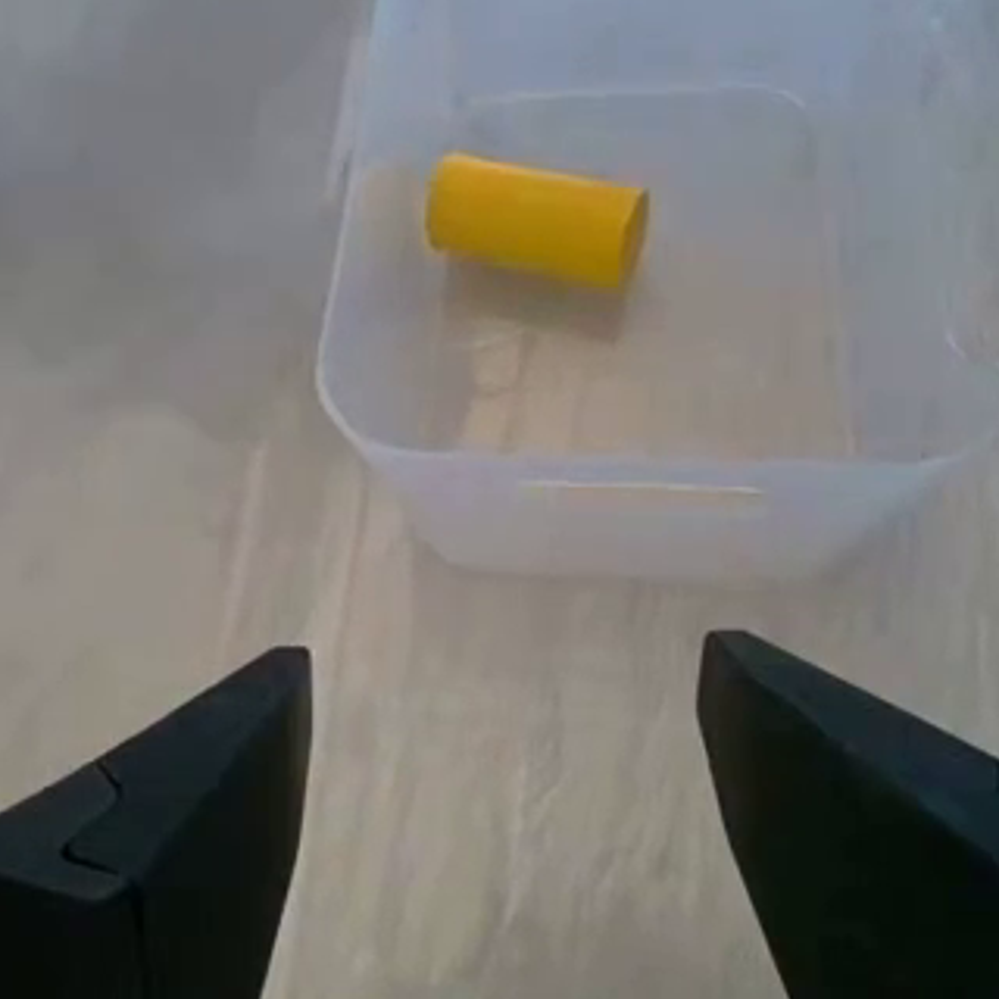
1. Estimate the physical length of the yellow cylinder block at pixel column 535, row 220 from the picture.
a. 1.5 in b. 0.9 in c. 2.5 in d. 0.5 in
c
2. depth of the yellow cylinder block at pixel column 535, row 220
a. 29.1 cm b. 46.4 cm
a
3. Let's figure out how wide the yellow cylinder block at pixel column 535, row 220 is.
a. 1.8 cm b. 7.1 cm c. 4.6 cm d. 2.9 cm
d
